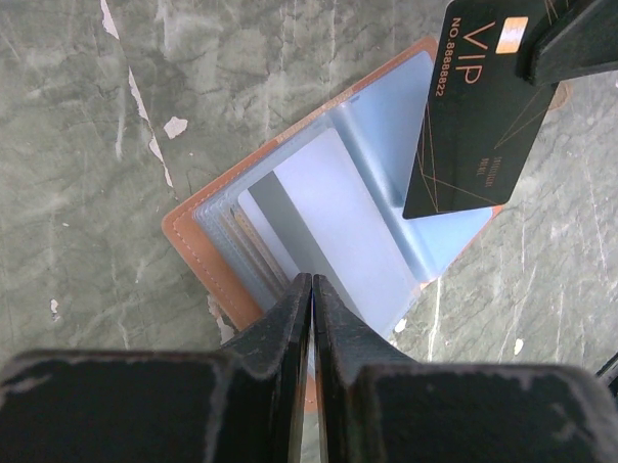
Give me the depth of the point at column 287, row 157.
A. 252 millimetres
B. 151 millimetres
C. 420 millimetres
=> B
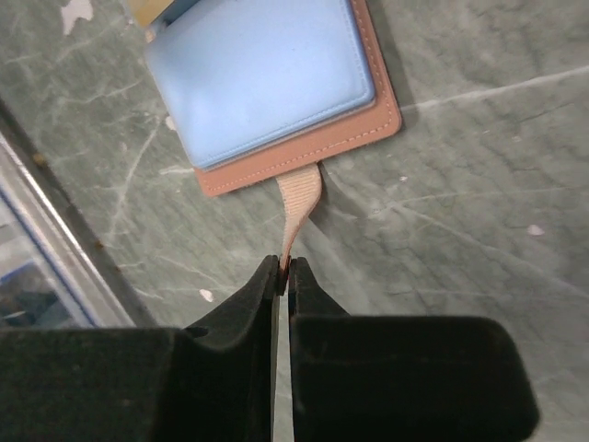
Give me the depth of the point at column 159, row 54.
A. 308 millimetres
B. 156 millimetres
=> B
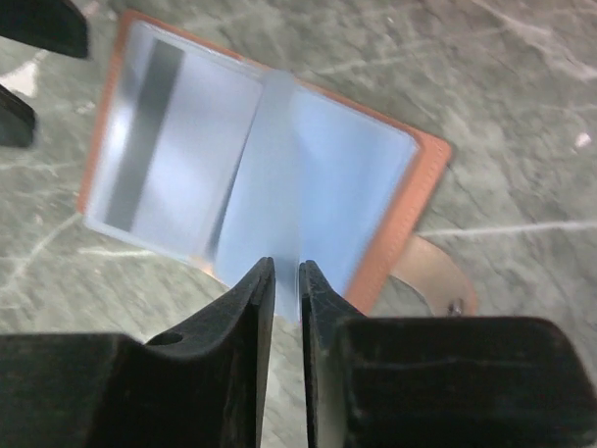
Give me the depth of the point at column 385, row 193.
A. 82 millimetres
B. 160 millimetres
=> B
